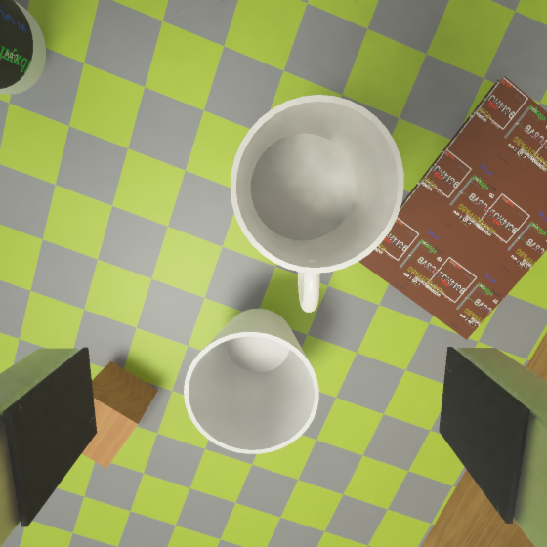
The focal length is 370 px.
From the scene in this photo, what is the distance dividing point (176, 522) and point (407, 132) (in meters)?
0.42

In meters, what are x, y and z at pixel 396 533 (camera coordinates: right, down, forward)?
(0.124, 0.264, 0.373)

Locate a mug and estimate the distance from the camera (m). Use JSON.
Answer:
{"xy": [316, 187], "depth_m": 0.293}

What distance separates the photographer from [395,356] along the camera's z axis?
32.9 cm

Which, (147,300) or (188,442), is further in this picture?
(188,442)

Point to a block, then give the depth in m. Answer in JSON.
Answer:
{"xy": [116, 410], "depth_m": 0.289}

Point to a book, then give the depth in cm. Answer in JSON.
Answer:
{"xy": [473, 214], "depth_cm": 29.1}

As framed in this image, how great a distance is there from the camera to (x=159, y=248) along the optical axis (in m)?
0.31

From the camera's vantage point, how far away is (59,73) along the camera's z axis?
28.1cm

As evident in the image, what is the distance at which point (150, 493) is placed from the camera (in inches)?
14.39

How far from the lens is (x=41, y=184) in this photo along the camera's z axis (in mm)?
299

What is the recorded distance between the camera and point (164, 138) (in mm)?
290

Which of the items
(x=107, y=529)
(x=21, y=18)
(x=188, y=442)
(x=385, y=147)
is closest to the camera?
(x=385, y=147)

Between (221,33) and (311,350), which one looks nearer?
(221,33)

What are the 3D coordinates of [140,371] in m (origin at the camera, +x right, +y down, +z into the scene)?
(-0.122, 0.090, 0.336)

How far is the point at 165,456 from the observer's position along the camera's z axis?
35.6 centimetres

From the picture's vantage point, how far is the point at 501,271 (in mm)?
301

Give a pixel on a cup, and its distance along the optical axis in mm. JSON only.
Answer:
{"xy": [252, 385], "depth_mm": 314}

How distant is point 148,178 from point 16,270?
142mm

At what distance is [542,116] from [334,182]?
0.16 m

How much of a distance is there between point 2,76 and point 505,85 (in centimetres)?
35.8
